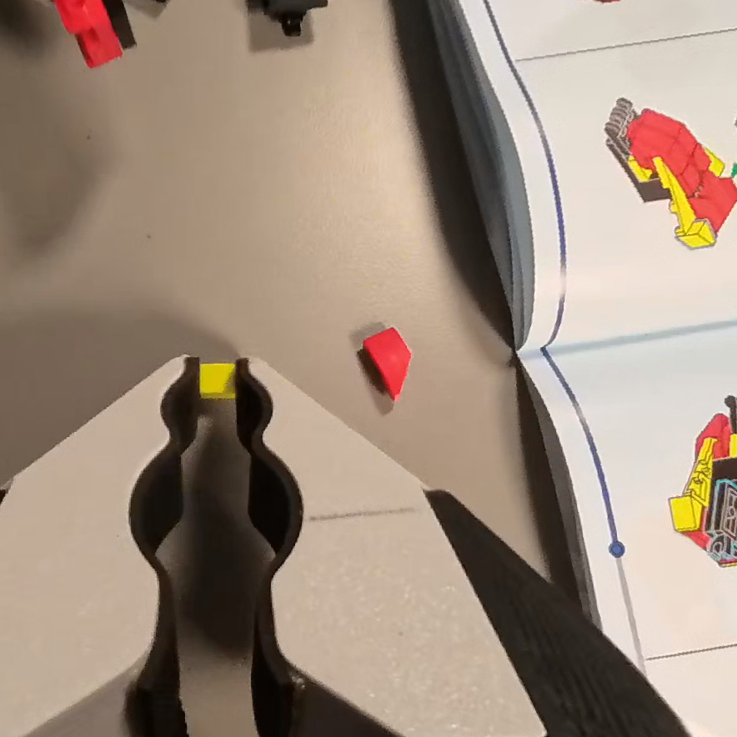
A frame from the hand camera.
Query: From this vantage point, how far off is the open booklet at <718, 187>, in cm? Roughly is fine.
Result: 17 cm
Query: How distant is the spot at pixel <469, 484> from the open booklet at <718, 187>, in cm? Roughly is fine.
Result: 8 cm
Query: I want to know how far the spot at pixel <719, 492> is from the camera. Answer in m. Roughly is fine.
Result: 0.16 m
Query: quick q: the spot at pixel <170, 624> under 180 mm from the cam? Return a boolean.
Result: true
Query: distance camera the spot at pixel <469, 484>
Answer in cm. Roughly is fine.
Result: 16 cm
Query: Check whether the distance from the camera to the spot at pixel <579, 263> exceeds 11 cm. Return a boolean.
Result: true
